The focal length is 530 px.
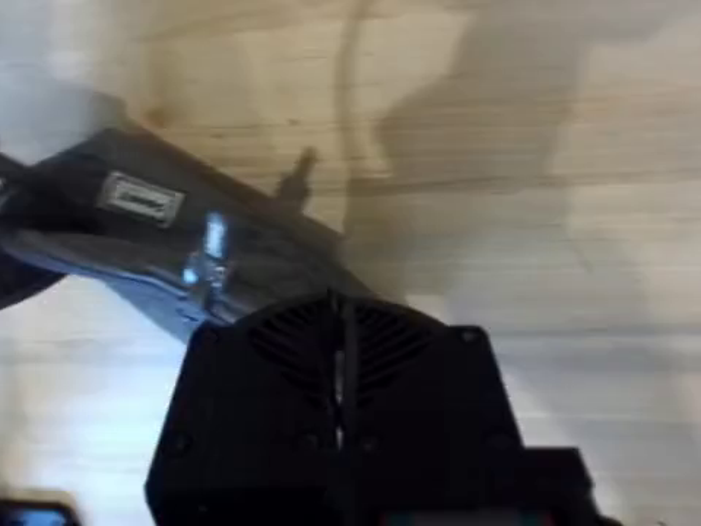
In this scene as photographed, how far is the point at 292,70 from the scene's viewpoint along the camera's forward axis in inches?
11.09

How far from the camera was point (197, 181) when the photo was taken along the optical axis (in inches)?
11.42

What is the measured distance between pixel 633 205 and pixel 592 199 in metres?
0.021

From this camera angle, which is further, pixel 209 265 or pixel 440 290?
pixel 440 290

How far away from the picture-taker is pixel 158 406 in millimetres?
382

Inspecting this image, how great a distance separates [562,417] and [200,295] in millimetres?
235

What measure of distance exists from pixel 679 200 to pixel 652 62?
0.073 meters

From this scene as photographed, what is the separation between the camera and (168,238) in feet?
0.879

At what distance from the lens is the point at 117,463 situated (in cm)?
40.9

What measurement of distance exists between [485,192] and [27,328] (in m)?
0.323

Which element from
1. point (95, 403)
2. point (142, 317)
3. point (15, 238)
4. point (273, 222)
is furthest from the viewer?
point (95, 403)

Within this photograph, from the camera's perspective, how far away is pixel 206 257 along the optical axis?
261 mm

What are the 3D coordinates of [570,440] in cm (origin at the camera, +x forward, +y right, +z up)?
(34.5, 13.9, -11.3)

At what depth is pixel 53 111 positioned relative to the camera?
30.7 cm

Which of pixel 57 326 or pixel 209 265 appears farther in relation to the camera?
pixel 57 326

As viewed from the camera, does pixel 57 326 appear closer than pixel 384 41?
No

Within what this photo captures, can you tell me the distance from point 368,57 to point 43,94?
7.48 inches

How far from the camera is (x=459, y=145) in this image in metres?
0.286

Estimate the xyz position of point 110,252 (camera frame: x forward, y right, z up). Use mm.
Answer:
(240, -109, 5)

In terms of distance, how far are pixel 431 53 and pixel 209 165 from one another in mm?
138

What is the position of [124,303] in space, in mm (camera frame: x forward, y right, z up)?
(352, -151, -27)

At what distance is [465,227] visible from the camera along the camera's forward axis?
0.303m

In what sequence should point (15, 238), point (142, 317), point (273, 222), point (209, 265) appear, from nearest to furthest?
point (15, 238), point (209, 265), point (273, 222), point (142, 317)
